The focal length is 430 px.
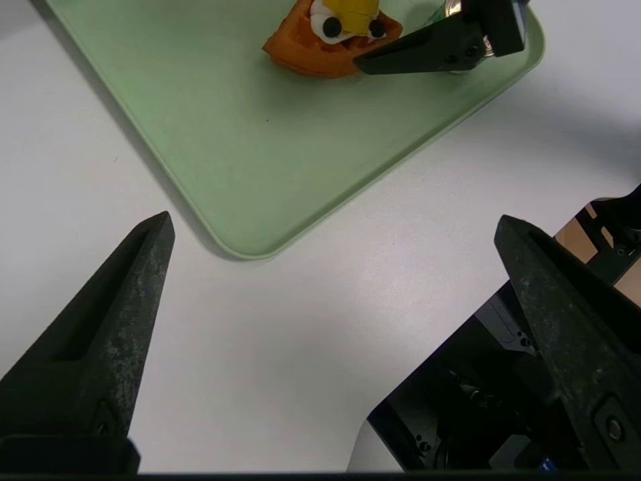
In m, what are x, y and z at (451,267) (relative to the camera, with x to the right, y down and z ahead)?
(0.111, 0.023, 0.373)

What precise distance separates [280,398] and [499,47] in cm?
26.4

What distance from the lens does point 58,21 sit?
292 millimetres

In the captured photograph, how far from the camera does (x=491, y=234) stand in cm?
39.2

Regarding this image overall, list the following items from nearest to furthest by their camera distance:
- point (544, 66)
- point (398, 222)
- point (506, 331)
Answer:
point (398, 222) → point (544, 66) → point (506, 331)

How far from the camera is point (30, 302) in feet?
0.863

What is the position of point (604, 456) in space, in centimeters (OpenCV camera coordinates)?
(5.3, 4.0, 8.2)

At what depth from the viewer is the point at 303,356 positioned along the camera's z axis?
0.319 metres

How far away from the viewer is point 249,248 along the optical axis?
31.4cm

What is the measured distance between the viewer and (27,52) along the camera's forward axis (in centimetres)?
28.2

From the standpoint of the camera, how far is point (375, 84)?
1.211ft

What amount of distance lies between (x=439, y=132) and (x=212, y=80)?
195mm

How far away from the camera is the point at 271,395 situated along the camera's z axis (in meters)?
0.307

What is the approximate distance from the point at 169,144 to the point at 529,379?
1.187 ft

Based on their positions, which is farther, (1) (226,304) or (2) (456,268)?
(2) (456,268)

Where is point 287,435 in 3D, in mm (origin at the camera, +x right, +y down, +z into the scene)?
(-24, 140, 308)

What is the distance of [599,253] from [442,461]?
34.8 cm

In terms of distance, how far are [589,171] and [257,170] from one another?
33.9 centimetres

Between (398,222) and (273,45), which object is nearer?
(273,45)

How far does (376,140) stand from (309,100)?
0.065m

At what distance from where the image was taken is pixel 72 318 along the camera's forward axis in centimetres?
8.0

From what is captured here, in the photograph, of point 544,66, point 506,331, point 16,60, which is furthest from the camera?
point 506,331

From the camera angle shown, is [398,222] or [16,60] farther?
[398,222]
